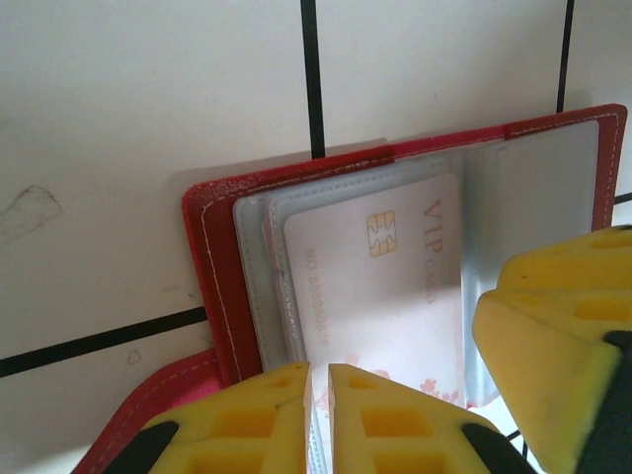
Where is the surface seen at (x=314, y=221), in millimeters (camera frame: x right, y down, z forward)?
(0, -4, 93)

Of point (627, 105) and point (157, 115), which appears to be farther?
point (627, 105)

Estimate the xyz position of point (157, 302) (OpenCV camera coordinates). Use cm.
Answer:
(-3.6, 1.5, 9.0)

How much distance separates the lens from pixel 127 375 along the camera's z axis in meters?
0.090

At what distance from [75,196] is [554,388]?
102 mm

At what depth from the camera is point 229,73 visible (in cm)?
8.6

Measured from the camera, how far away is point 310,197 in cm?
9.2

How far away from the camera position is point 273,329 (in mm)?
96

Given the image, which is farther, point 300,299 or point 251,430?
point 300,299

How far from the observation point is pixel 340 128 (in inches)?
3.99

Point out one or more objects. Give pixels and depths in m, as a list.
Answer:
- pale credit card [385, 286]: 0.107 m

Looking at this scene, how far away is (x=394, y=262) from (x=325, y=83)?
50 mm

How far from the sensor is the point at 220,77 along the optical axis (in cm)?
8.5

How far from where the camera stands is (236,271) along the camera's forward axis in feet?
0.297

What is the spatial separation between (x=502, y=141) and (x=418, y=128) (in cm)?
2.9

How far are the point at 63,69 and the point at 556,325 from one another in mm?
106

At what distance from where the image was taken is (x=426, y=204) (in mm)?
108

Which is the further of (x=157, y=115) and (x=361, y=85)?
(x=361, y=85)
